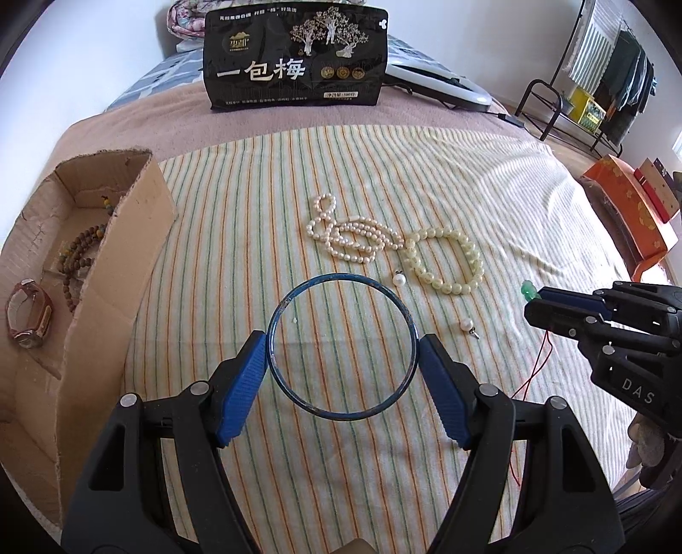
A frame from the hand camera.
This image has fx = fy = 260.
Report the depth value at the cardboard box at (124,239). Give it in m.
0.111 m.
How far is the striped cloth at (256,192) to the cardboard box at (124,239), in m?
0.113 m.
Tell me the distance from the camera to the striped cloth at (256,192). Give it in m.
0.199 m.
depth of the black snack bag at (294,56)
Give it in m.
0.244 m.
